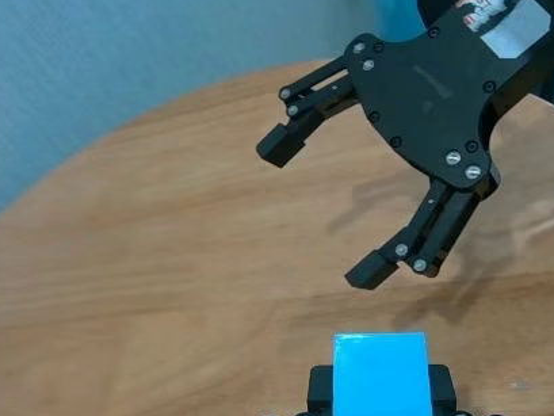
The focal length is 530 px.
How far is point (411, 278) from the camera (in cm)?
30.4
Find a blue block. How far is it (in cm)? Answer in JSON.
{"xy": [384, 409], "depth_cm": 14.9}
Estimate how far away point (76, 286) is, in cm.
39.0
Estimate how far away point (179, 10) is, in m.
0.682
